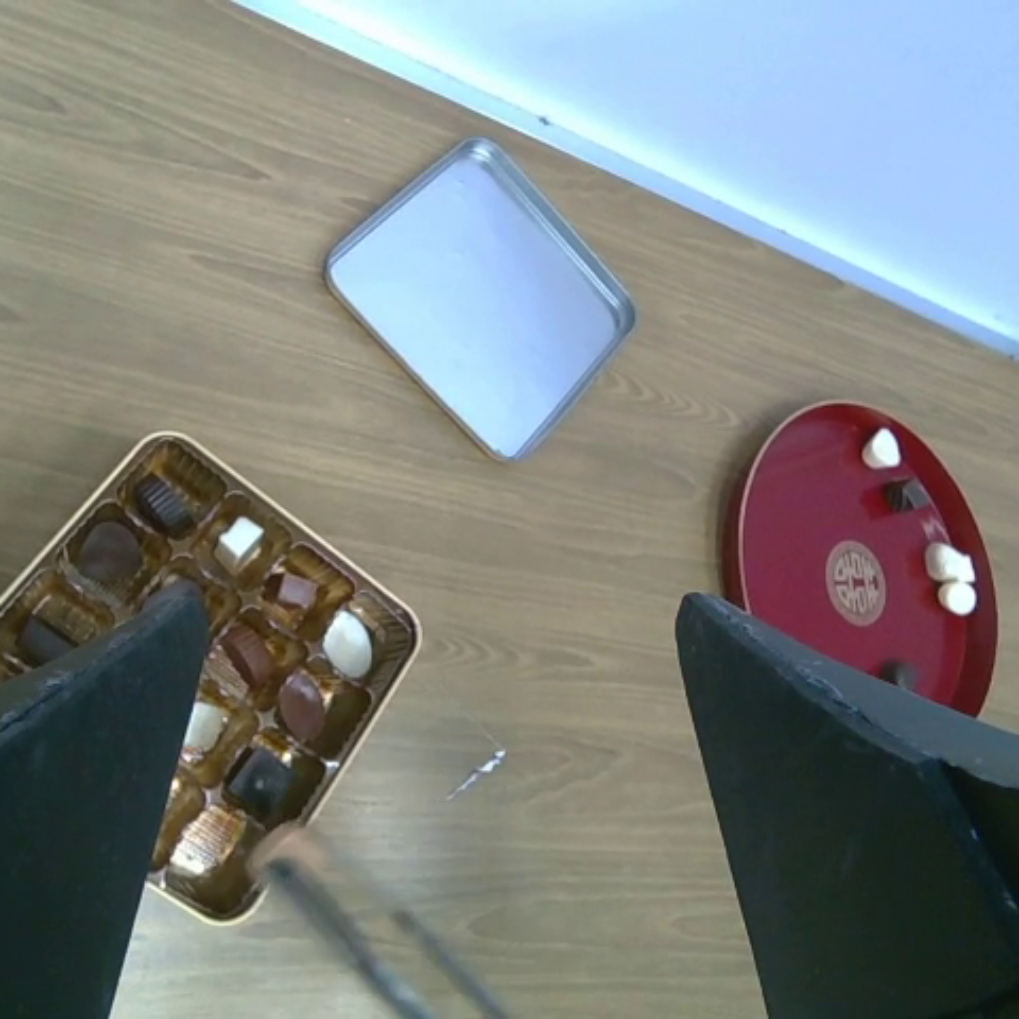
Suppose the white sweet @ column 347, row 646 and a cup placed at the exact middle of the image trade positions. Which way does the cup travel, right or left? Answer: left
Is the white sweet closer to the image's right edge than to its left edge? Answer: no
